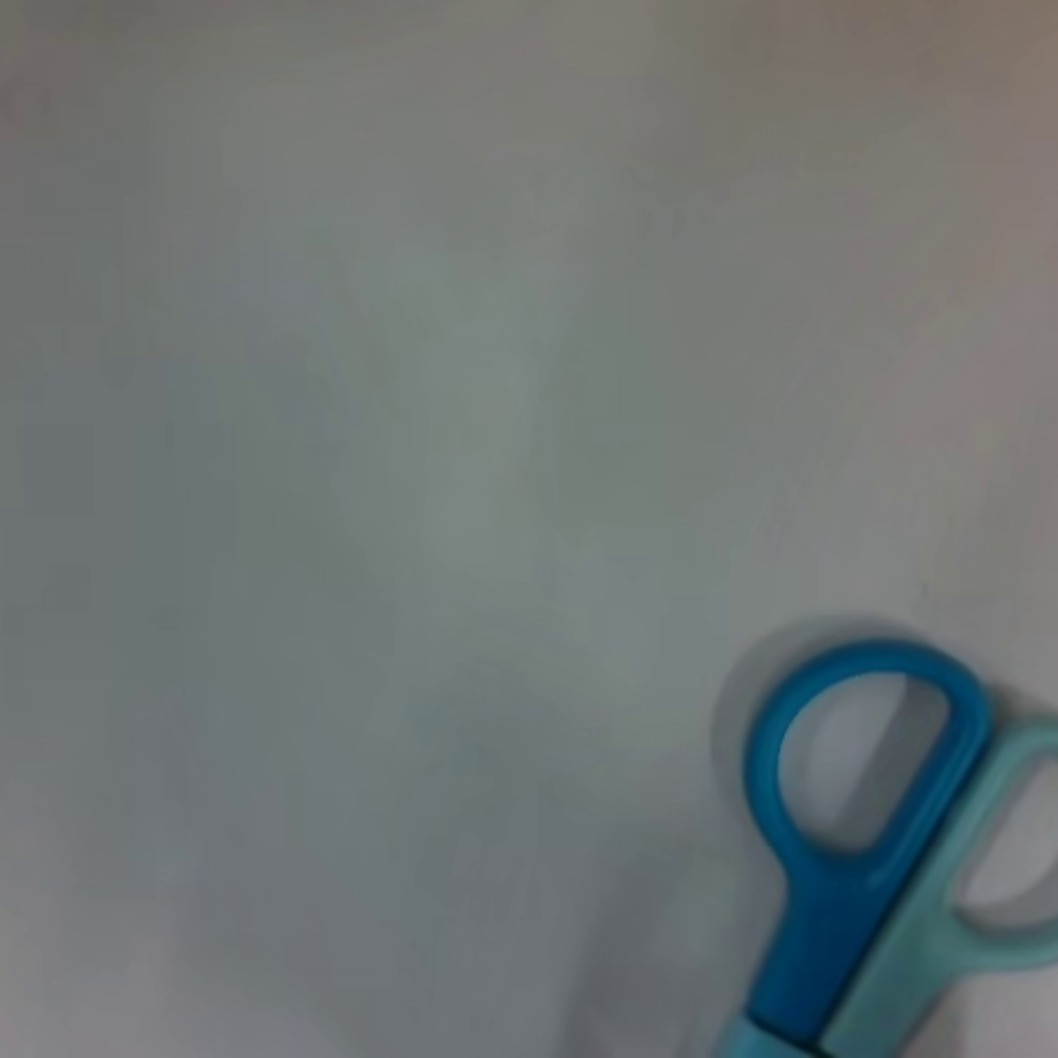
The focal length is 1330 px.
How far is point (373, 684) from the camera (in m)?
0.184
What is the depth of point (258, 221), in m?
0.181
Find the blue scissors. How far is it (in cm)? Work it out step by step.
Position in the image: (871, 942)
Edge pixels: (928, 1011), (956, 659)
Apparent size = √((956 − 928)² + (1011 − 659)²) = 353 px
Real size ≈ 4.8 cm
Depth = focal length × real size ÷ apparent size = 1330 × 4.8 ÷ 353 = 18.1 cm
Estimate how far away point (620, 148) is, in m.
0.177
